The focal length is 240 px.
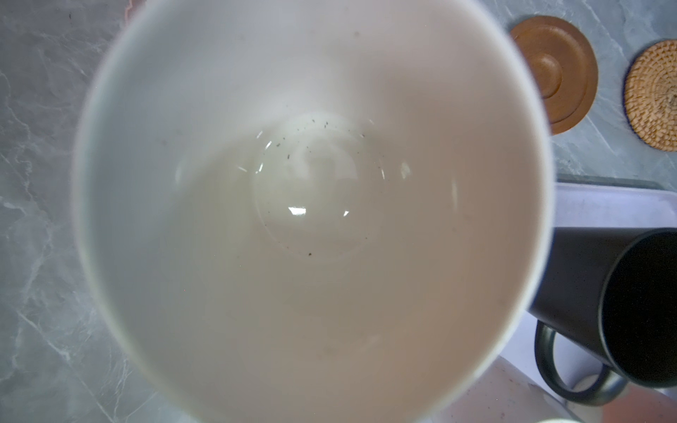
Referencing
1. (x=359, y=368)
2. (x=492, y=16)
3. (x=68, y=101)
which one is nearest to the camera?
(x=359, y=368)

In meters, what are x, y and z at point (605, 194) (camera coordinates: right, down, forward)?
(0.283, -0.013, 0.244)

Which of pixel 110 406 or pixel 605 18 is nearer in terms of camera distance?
pixel 110 406

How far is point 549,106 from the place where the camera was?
235mm

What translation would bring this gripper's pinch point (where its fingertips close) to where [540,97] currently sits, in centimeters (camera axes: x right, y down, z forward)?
(21.1, -15.4, 14.3)

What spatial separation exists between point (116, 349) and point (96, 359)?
0.066 ft

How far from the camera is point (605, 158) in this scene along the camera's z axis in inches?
9.77

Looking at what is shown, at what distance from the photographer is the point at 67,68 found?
217 millimetres

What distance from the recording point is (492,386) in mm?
174

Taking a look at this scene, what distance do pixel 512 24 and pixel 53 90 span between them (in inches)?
17.55

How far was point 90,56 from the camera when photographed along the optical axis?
0.218m

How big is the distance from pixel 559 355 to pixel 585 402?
10.4 centimetres

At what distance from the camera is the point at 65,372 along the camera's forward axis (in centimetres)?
22.0

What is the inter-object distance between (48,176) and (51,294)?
0.101 metres

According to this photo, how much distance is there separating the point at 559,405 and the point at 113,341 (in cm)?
36.3

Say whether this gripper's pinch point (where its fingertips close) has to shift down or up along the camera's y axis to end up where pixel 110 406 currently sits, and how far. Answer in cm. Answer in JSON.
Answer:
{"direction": "down", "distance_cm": 12.4}

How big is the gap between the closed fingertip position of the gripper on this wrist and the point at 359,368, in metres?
0.017

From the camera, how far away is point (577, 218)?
0.799 feet

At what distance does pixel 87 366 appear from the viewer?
0.221 m

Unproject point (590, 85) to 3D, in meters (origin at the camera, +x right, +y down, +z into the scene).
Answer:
(0.258, -0.113, 0.235)

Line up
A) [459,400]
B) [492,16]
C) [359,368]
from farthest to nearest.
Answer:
[492,16], [459,400], [359,368]

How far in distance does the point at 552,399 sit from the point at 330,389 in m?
0.191

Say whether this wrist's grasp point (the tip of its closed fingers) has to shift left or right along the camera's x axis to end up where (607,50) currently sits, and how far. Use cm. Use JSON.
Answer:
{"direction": "right", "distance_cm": 29.0}

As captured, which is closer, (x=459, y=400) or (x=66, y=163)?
(x=459, y=400)

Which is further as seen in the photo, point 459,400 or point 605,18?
point 605,18

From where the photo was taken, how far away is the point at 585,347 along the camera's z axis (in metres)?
0.156

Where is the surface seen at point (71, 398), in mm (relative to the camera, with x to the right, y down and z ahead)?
(-241, 167, 221)
